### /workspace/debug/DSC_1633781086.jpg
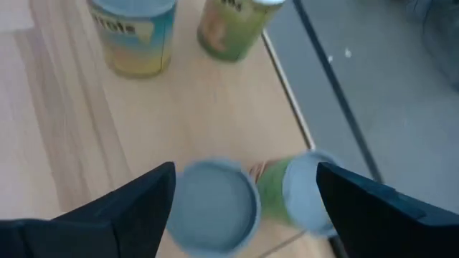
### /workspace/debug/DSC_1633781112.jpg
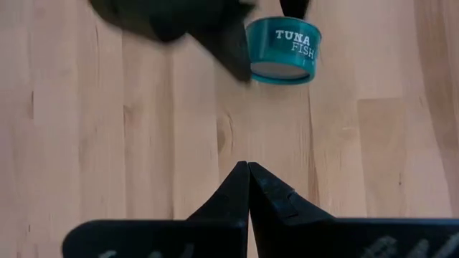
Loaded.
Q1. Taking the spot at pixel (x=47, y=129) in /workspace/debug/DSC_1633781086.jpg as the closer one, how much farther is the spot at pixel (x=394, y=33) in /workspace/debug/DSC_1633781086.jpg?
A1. Looks like 1590 mm.

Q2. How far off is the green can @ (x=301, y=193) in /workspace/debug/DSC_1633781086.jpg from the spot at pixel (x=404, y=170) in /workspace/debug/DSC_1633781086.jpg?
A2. 1798 mm or so.

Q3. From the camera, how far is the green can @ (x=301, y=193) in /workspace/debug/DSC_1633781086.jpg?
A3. About 181 mm.

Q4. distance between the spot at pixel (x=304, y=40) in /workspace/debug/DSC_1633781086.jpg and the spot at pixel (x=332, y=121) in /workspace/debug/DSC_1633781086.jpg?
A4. They're about 565 mm apart.

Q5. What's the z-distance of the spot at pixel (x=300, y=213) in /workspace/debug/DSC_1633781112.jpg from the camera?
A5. It's 61 mm away.

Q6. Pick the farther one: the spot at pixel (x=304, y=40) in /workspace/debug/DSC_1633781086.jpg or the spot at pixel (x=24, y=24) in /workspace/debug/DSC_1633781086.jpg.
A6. The spot at pixel (x=304, y=40) in /workspace/debug/DSC_1633781086.jpg is the more distant one.

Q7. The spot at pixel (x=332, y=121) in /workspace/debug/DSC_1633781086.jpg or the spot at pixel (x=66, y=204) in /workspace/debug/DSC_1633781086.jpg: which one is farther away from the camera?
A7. The spot at pixel (x=332, y=121) in /workspace/debug/DSC_1633781086.jpg is farther.

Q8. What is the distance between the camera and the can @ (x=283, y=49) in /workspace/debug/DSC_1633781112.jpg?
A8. Depth: 169 mm.

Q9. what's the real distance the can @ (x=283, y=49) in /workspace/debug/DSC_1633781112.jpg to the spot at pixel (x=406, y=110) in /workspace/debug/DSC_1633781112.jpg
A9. The distance is about 155 mm.

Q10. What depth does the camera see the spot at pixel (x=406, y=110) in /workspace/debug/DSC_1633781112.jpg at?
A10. 230 mm, roughly.

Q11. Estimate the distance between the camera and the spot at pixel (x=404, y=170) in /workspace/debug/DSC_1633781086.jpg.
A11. The depth is 1562 mm.

